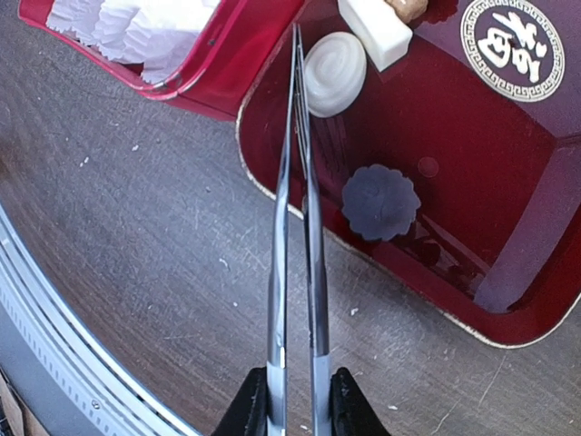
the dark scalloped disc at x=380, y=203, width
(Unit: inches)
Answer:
1.1 inches
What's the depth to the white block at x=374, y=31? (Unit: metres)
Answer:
0.100 metres
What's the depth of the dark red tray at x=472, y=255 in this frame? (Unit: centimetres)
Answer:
11.9 centimetres
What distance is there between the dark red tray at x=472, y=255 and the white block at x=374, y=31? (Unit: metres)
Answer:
0.102 metres
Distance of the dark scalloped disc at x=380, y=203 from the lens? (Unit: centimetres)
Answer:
10.9 centimetres
